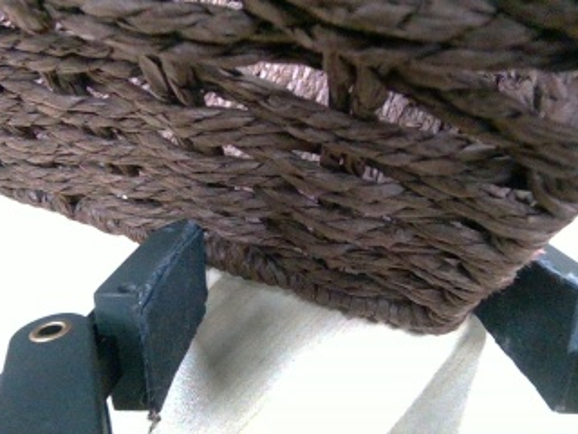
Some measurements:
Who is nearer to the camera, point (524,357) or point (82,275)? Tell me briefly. It looks like point (524,357) is nearer.
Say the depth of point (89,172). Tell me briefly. The camera is 8.3 centimetres from point (89,172).
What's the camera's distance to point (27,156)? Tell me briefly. Roughly 8.7 centimetres.
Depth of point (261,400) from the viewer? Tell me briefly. Depth: 9.4 centimetres.
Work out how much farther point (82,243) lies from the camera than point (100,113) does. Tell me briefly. My estimate is 4.2 centimetres.
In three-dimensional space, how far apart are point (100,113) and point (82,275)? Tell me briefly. Best guess: 5.6 centimetres.
